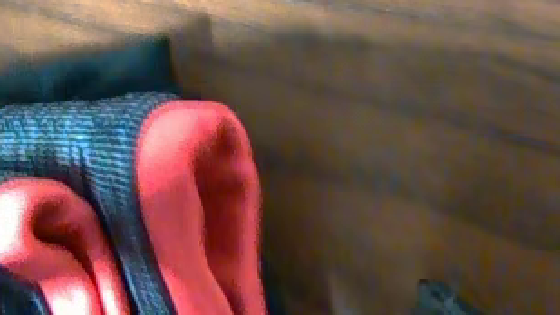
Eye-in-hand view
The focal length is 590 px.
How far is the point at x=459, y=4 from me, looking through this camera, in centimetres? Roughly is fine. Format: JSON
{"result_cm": 10}
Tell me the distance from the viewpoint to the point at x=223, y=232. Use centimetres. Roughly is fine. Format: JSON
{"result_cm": 10}
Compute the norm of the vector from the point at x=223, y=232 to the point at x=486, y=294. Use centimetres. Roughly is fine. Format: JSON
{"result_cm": 4}
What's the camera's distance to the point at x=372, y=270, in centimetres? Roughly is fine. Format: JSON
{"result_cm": 11}
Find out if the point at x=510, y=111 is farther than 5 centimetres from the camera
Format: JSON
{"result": true}
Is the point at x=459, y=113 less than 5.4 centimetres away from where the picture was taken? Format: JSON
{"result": false}
